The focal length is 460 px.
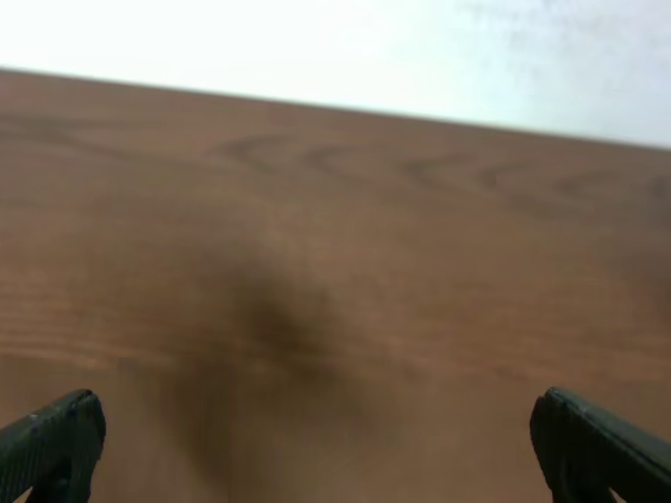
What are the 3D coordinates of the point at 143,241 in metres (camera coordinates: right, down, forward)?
(-0.171, -0.009, 0.396)

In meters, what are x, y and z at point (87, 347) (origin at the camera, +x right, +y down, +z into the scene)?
(-0.185, 0.071, 0.330)

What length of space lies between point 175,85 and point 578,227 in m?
0.488

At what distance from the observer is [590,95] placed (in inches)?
22.11

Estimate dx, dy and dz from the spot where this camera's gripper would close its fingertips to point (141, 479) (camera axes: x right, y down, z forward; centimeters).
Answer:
(-12.1, 11.3, 19.1)

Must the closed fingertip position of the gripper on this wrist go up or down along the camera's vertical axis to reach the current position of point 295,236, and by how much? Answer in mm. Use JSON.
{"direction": "up", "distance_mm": 48}

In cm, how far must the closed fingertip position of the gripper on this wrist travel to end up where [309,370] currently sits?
26.5

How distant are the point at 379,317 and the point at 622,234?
1.066 ft

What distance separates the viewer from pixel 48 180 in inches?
16.37

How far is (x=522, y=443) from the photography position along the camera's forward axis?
1.151 ft

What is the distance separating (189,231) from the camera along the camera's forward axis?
0.412 metres

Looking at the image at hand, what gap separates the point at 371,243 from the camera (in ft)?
1.456

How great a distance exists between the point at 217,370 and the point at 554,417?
28.7 centimetres

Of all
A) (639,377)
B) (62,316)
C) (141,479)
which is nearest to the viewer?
(141,479)

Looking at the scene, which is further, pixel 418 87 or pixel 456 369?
pixel 418 87

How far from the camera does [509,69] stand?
1.730ft

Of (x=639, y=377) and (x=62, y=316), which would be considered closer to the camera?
(x=62, y=316)

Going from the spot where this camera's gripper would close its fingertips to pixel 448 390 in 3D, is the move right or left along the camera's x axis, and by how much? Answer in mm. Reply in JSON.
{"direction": "right", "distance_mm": 94}

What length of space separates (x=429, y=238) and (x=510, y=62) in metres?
0.234

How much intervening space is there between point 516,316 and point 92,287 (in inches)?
14.59

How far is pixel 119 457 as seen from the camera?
291 millimetres

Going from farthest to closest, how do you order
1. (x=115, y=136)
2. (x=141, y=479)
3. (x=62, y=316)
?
(x=115, y=136) → (x=62, y=316) → (x=141, y=479)

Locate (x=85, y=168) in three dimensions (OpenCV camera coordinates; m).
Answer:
(-0.244, -0.081, 0.434)

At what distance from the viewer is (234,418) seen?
32.1 centimetres

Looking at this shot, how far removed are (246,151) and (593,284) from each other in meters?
0.386

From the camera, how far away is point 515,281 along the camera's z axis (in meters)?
0.449

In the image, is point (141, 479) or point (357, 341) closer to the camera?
point (141, 479)
